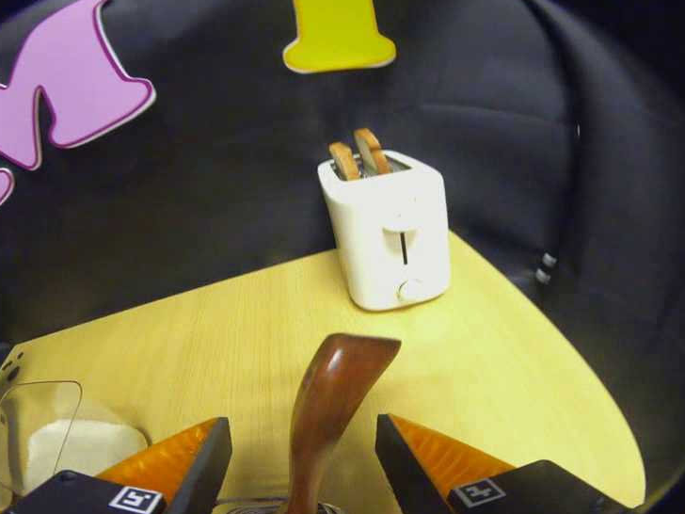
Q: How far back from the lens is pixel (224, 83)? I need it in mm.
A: 294mm.
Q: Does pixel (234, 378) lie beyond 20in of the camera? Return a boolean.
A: False
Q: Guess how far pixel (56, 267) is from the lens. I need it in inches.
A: 13.7in.
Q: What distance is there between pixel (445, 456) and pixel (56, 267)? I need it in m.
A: 0.591m.
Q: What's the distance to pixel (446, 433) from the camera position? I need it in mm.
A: 201mm.
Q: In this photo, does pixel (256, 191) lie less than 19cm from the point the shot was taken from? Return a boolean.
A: False
